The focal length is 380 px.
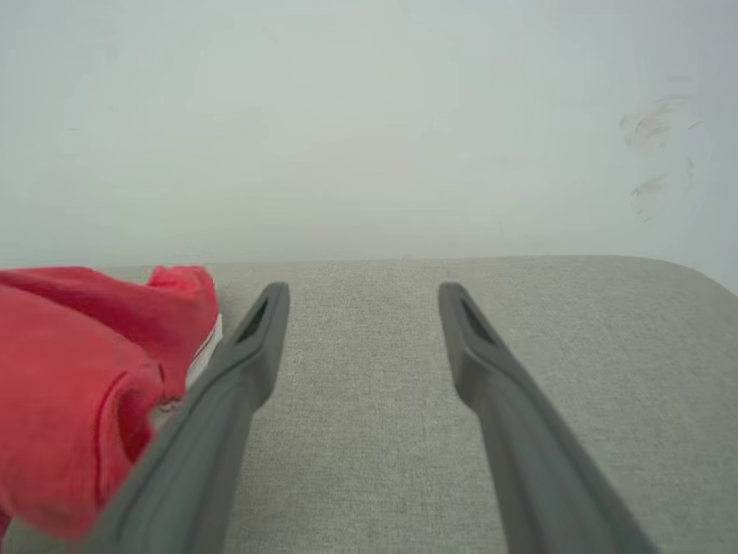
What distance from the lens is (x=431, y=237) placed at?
60.2 centimetres

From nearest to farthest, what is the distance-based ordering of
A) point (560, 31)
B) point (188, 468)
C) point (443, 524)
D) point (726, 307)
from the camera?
point (188, 468) → point (443, 524) → point (726, 307) → point (560, 31)

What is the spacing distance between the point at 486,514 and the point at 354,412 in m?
0.095

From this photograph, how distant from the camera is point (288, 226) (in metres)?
0.605

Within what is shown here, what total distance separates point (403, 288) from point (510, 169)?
0.946 feet

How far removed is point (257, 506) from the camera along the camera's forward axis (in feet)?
0.650

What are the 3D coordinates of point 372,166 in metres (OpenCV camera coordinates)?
(0.004, -0.163, 0.549)

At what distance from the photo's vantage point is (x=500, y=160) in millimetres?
535

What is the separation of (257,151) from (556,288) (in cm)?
43.9

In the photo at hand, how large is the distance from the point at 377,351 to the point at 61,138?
615 mm

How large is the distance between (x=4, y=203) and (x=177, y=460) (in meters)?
0.841

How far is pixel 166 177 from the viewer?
0.575 m

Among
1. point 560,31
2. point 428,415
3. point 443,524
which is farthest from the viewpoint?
point 560,31

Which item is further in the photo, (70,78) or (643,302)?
(70,78)

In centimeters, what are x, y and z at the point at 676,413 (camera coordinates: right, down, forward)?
(19.7, 8.8, 23.9)

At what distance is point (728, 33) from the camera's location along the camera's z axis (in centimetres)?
44.3

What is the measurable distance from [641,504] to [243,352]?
0.750 ft

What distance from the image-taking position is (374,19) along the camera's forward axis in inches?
18.10

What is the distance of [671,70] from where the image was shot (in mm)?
468

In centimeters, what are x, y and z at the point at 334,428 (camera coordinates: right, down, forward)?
(-2.3, 9.6, 23.7)

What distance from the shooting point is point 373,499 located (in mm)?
199

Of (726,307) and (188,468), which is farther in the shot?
(726,307)

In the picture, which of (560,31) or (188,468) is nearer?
(188,468)
